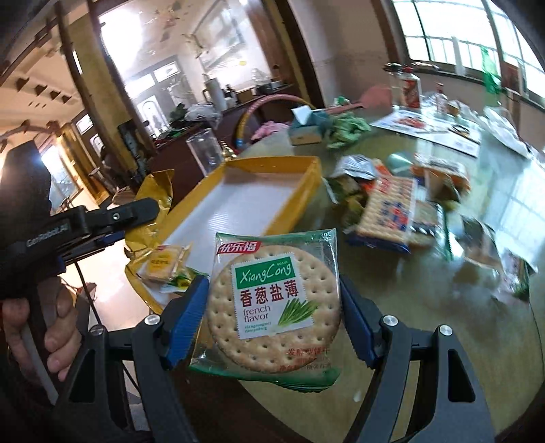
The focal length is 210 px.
Prompt: Could you tell me how far apart the point at 340,73 and the point at 440,272 really are? Report lengths in cm.
Response: 197.6 centimetres

Prompt: Depth ordering question: the point at 186,165 in front of the point at 440,272 relative to the camera?
Response: no

Prompt: What's the distance from my viewpoint to the point at 150,131? Report lengths in cm.
Response: 111.3 centimetres

Prompt: How far off is the point at 340,73 from whoever took this picture? Report lengths in cm.
Response: 147.6 centimetres

